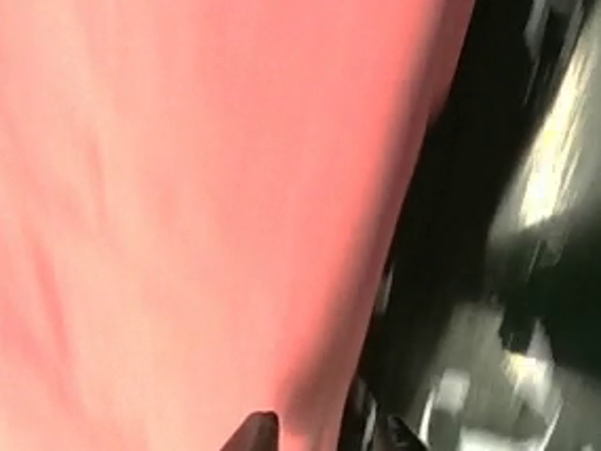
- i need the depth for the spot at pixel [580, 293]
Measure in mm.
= 142
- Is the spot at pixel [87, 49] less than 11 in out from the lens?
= Yep
